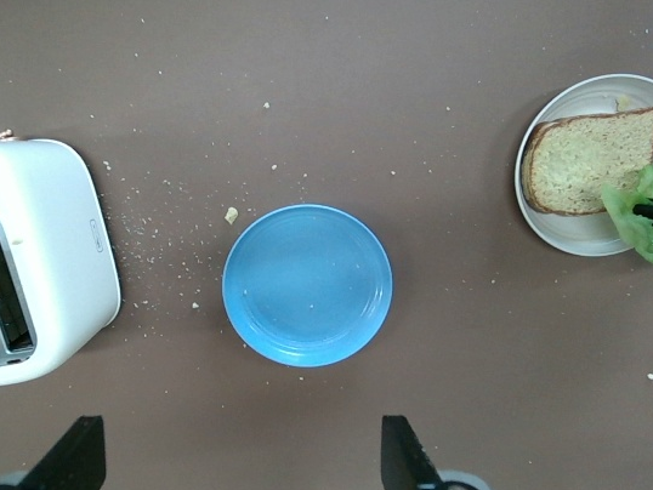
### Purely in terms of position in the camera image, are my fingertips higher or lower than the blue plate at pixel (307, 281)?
lower

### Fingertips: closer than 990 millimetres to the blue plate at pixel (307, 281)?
yes

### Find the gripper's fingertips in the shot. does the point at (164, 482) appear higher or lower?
lower

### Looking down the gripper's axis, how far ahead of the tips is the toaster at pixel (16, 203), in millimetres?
241 millimetres

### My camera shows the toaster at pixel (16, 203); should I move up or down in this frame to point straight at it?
up

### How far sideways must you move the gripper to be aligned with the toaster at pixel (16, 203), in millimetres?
210 millimetres left

